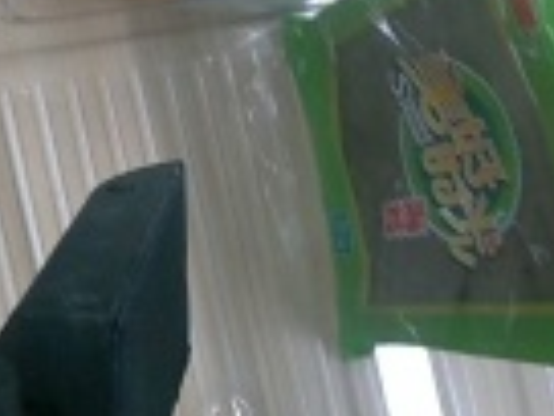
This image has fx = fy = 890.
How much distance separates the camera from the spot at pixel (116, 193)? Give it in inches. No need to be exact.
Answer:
4 inches
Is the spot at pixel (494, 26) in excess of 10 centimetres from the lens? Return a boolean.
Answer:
true
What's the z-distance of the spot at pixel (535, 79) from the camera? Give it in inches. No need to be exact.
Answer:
7 inches
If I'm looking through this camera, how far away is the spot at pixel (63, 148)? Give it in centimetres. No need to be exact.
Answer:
28 centimetres
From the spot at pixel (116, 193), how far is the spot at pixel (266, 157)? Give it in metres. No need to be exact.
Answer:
0.21 metres
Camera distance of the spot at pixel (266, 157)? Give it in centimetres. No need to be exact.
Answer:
30 centimetres
